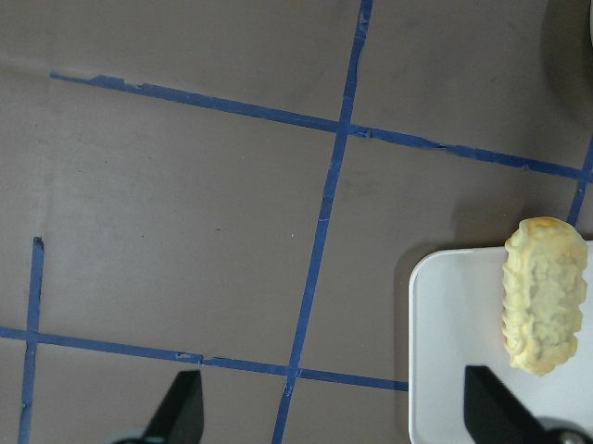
(1) Is my hand over to the right of the plate seen at 456,284?
Solution: no
(2) Answer left or right: which side of the hand is the bread on in the photo?
Solution: right
